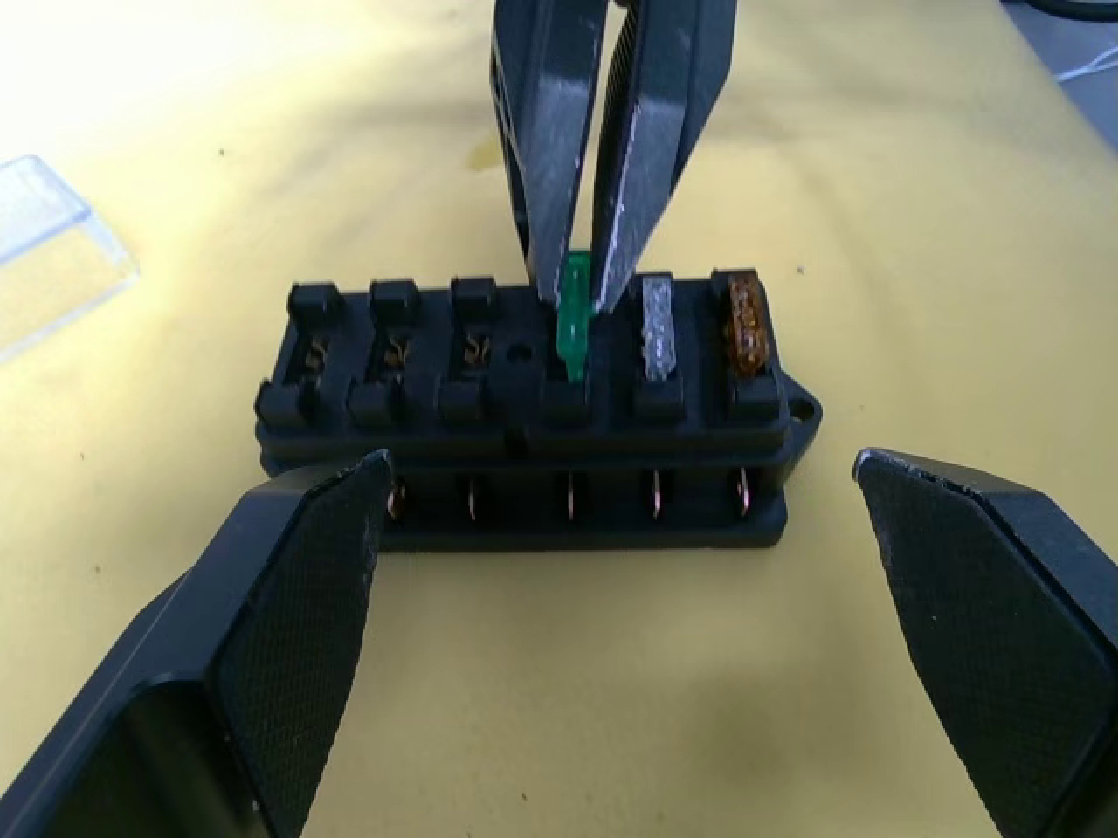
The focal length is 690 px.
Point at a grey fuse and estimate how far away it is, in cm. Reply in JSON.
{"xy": [659, 325], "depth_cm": 11.3}
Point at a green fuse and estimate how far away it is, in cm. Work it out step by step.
Pixel: (573, 322)
Opposite edges: (568, 377), (580, 250)
Size in the image = sqrt((580 - 568)^2 + (377 - 250)^2) = 128 px
True size: about 2.0 cm
Depth = focal length * true size / size in the image = 690 * 2.0 / 128 = 10.8 cm
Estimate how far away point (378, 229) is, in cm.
18.0
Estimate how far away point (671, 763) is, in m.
0.106
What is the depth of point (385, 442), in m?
0.115
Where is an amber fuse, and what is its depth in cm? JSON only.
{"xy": [745, 325], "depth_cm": 11.3}
